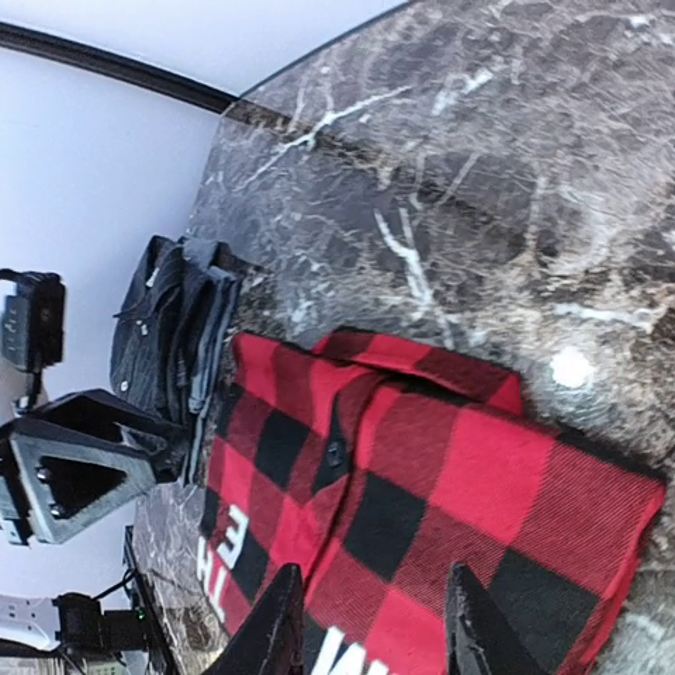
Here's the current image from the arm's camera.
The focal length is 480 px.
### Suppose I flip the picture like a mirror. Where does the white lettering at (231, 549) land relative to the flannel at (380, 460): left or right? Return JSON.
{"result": "right"}

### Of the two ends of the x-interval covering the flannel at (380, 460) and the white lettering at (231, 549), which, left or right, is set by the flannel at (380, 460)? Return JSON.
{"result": "right"}

